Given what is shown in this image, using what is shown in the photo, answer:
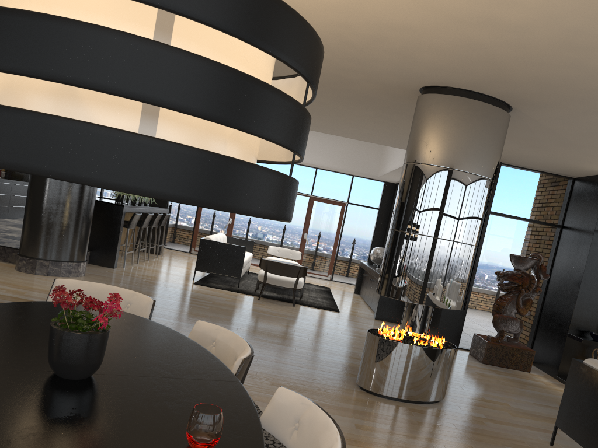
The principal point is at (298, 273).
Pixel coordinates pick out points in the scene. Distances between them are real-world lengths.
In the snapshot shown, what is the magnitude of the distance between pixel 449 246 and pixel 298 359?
1.92 metres

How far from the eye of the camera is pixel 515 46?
322 centimetres

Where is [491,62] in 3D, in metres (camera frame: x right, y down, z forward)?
(1.34, -1.46, 3.58)

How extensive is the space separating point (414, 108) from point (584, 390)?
3046mm

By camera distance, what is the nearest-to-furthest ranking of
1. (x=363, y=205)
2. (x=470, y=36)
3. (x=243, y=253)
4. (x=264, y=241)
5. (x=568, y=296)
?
1. (x=470, y=36)
2. (x=568, y=296)
3. (x=243, y=253)
4. (x=363, y=205)
5. (x=264, y=241)

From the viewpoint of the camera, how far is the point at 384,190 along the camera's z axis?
13.0 meters

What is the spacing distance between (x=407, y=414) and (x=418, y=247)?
1410 millimetres

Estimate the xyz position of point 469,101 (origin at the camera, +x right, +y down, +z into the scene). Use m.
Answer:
(1.42, -1.43, 4.29)

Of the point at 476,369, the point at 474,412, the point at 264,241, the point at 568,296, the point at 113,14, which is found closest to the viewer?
the point at 113,14

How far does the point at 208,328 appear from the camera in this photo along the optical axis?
8.69ft

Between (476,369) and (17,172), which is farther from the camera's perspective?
(17,172)

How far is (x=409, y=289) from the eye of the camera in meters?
4.47

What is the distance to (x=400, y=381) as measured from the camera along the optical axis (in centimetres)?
455

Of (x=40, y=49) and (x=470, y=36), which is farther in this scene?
(x=470, y=36)

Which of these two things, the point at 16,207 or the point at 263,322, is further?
the point at 16,207

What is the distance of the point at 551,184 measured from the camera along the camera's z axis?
7.38m

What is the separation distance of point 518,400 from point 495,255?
266cm

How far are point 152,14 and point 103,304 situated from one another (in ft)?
4.11

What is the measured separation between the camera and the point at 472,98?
431 cm

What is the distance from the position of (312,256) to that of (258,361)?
8324 millimetres

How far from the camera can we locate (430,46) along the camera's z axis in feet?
11.5

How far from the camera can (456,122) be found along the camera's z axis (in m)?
4.31

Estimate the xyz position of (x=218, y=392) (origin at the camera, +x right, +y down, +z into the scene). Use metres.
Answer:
(-0.28, 0.42, 1.82)
